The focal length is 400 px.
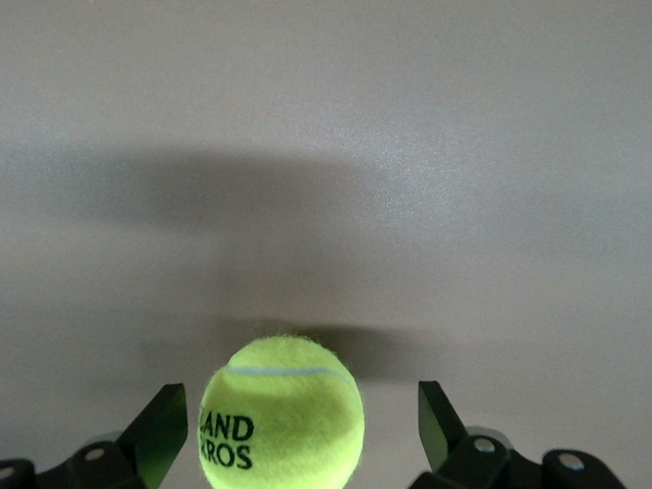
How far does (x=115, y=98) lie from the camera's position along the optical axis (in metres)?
0.166

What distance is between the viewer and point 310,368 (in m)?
0.145

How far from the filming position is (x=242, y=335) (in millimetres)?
185

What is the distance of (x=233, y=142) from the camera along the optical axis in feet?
0.561

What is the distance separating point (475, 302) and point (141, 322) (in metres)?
0.157

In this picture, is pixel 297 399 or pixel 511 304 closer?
pixel 297 399

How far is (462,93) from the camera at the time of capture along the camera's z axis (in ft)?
0.564

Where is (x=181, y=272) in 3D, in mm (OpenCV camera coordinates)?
(-67, 12, 179)

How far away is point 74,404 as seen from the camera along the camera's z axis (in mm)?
187

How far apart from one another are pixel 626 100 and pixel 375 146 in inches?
4.53

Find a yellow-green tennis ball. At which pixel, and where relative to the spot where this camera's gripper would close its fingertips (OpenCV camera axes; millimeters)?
(280, 414), offset (-5, -3, -31)

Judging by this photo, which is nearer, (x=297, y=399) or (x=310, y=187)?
(x=297, y=399)

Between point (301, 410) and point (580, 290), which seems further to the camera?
point (580, 290)

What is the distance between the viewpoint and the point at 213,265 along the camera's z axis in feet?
0.587

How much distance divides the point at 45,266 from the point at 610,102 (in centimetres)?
26.5

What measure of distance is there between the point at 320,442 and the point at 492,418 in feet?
0.358

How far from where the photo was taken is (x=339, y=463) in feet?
0.447

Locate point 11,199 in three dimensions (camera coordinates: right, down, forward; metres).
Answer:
(-0.138, -0.021, 0.171)
